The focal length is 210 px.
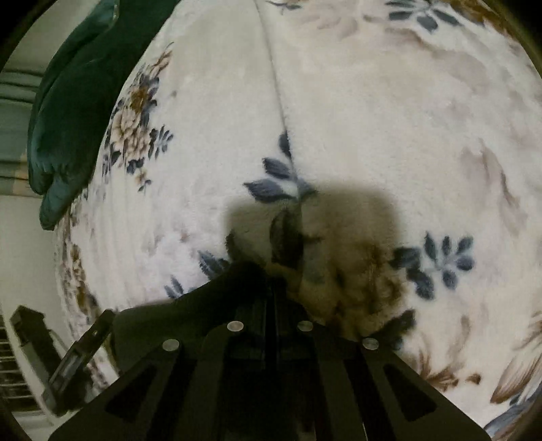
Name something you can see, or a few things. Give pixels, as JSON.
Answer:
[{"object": "dark garment", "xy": [190, 312]}]

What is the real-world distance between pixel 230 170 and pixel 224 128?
0.075 ft

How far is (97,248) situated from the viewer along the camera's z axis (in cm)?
16.4

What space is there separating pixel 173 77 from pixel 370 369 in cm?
20.7

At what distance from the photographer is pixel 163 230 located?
0.11 meters

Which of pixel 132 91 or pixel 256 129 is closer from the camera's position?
pixel 256 129

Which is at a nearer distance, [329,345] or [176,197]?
[329,345]

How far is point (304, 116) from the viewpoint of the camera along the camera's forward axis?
0.234 feet

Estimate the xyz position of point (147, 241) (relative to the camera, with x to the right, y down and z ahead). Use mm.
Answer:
(-76, 8, 114)

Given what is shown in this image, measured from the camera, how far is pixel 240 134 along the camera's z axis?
0.08 m

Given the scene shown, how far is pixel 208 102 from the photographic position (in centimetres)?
9.5

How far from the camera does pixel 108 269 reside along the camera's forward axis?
0.485 ft

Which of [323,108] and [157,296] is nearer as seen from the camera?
[323,108]

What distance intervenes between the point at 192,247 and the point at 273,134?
0.207ft

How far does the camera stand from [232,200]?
8.5 cm

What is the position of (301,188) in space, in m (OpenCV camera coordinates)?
(0.012, -0.014, 0.072)

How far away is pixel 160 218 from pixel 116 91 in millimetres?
248

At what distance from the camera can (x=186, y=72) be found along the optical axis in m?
0.11
